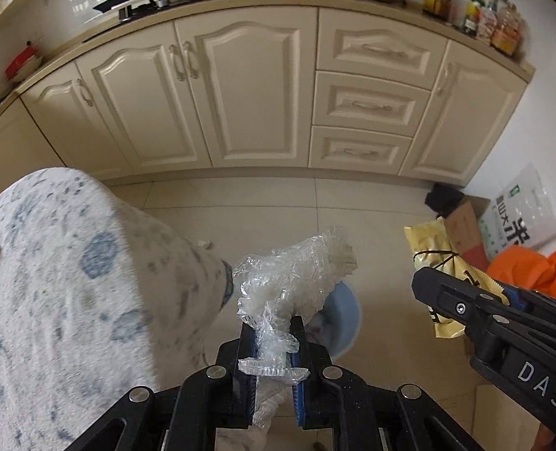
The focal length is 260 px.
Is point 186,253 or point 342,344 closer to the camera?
point 186,253

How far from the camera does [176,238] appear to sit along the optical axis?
258 millimetres

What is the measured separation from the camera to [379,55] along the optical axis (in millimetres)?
604

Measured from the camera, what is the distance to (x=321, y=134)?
35.42 inches

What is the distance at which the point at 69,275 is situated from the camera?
0.491 ft

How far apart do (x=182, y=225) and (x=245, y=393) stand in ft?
3.33

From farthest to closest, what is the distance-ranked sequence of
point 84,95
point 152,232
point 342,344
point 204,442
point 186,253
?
1. point 84,95
2. point 342,344
3. point 186,253
4. point 152,232
5. point 204,442

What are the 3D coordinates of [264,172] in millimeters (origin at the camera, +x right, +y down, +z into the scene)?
(-56, -232, 1113)

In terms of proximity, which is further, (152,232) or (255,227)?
(255,227)

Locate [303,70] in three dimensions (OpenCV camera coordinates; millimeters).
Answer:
(78, -479, 685)

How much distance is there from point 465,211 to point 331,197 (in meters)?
0.57

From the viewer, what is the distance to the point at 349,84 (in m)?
0.71

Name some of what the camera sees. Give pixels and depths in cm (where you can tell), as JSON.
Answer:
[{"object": "cloth-covered round table", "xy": [63, 299], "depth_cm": 13.9}, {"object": "crumpled clear plastic wrap", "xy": [291, 274]}]

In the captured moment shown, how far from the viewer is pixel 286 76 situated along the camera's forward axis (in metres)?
0.71

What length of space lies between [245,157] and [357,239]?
1.798 feet

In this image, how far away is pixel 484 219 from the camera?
2.438 ft

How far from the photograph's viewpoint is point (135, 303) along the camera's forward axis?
0.14 metres

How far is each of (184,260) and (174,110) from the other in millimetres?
769
